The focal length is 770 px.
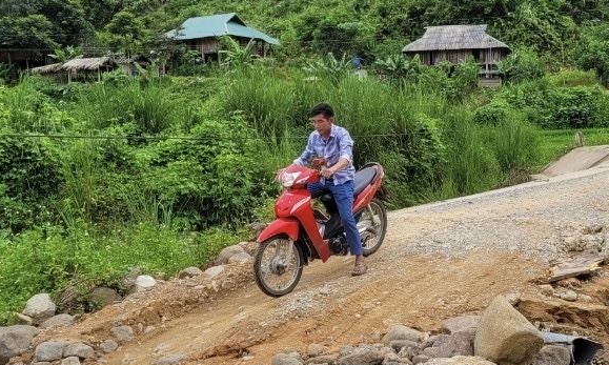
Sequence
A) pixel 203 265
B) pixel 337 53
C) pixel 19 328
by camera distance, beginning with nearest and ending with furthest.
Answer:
pixel 19 328, pixel 203 265, pixel 337 53

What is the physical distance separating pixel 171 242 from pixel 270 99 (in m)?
5.01

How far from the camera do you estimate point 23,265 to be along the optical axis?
7.73 metres

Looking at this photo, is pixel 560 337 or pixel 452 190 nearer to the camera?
pixel 560 337

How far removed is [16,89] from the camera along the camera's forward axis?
45.6 ft

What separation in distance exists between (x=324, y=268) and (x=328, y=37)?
1715 inches

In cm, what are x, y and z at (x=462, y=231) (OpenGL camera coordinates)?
(177, -55, -847)

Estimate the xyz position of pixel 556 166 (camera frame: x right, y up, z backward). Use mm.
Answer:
(6860, 435, -20300)

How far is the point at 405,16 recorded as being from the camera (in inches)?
2094

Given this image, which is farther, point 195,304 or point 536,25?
point 536,25

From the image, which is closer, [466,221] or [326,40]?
[466,221]

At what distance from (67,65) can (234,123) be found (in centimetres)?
2849

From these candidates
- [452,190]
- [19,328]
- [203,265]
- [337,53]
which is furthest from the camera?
[337,53]

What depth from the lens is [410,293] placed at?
21.8 feet

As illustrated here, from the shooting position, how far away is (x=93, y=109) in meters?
13.6

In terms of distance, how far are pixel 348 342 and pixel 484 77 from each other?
4127 cm

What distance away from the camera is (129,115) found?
13450mm

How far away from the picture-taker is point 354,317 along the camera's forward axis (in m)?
6.27

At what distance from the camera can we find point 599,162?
63.2 ft

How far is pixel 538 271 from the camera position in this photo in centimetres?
685

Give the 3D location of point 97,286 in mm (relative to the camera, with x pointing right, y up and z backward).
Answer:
(-1934, -993, -7680)

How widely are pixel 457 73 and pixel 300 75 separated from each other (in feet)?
79.7

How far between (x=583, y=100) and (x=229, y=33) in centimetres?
2165
